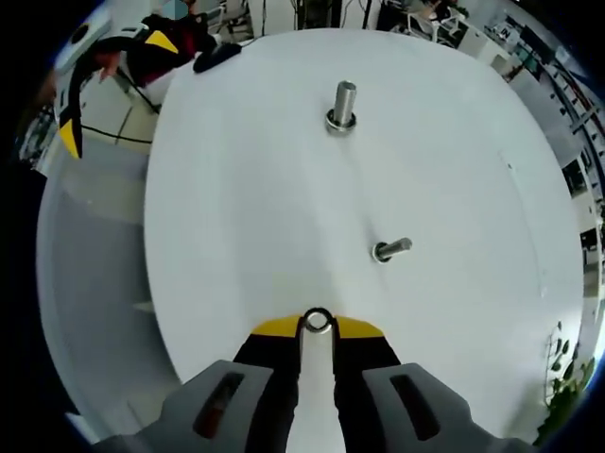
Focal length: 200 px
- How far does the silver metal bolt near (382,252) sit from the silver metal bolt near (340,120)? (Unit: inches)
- Around 5.7 inches
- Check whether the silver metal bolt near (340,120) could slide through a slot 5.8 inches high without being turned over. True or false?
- True
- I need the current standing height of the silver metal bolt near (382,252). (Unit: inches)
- Around 2.4 inches
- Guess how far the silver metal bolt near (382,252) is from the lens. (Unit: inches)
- Around 6.7 inches
